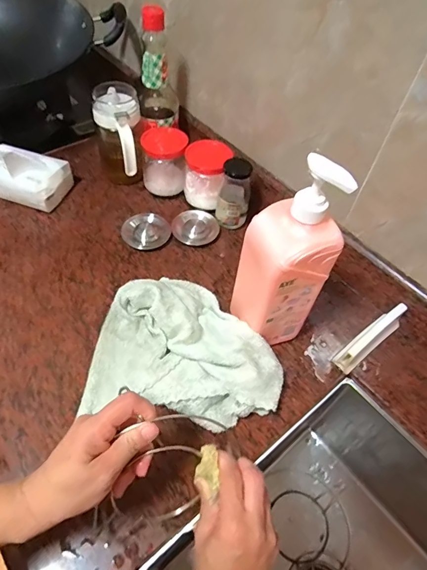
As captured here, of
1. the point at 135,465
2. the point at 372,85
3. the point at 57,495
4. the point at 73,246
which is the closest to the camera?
the point at 57,495

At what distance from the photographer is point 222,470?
361 millimetres

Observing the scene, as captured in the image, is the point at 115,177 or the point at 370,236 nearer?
the point at 370,236

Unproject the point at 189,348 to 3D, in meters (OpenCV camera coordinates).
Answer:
(-0.034, 0.087, 0.518)

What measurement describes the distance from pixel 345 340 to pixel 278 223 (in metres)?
0.254

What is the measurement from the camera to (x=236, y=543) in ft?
1.016

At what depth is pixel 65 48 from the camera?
2.535ft

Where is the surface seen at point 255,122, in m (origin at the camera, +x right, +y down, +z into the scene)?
(0.074, -0.282, 0.657)

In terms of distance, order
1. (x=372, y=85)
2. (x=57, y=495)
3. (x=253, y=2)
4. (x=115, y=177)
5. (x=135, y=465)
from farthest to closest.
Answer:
(x=115, y=177) > (x=253, y=2) > (x=372, y=85) > (x=135, y=465) > (x=57, y=495)

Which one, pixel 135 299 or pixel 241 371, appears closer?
pixel 241 371

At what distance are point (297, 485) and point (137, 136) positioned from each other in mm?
681

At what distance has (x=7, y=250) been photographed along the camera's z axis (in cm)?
62.7

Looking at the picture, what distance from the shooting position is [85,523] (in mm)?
409

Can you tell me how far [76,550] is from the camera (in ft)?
1.294

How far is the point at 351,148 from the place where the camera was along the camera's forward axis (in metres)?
0.532

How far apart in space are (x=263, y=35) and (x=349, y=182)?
13.66 inches

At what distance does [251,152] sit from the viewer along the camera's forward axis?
0.705 m

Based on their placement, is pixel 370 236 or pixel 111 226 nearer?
pixel 370 236

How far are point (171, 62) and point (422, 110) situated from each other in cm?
50.3

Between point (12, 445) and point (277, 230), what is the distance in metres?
0.405

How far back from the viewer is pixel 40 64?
30.76 inches

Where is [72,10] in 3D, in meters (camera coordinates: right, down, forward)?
(-0.286, -0.555, 0.762)

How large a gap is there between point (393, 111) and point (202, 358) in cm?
39.2
